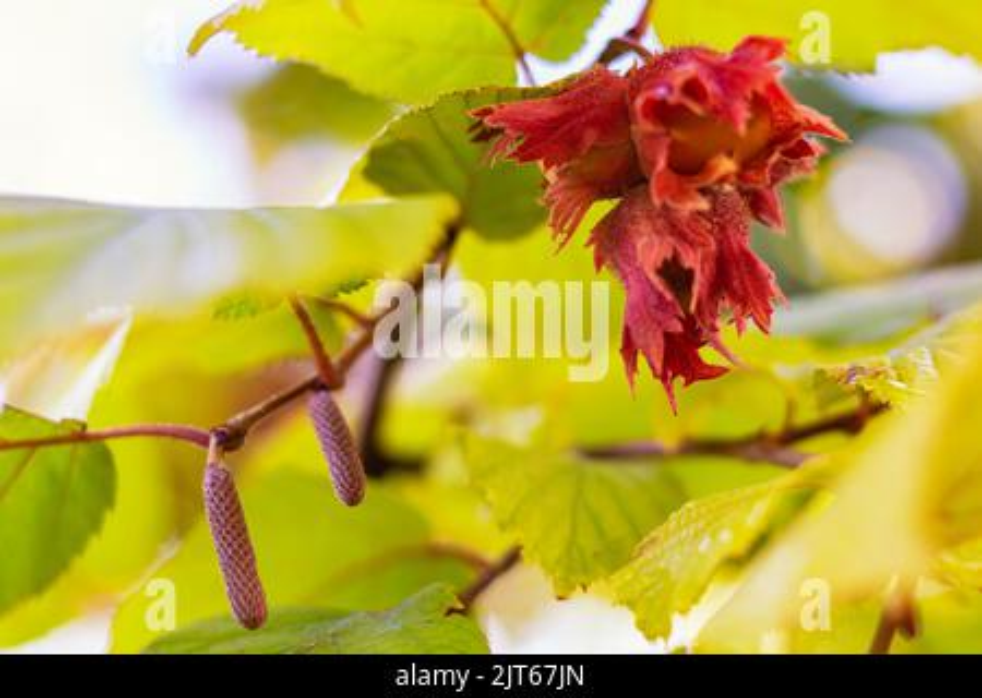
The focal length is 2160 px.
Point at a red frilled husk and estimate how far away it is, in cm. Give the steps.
Pixel: (671, 186)
Opposite edges: (649, 64), (710, 374)
Span in pixels = √((710 − 649)² + (374 − 64)²) = 316 px
Physical span ≈ 5.0 cm
Depth = focal length × physical span / span in pixels = 2160 × 5.0 / 316 = 34.2 cm
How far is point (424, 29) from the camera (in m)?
0.411
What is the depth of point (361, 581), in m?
0.482
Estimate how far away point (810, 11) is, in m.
0.428
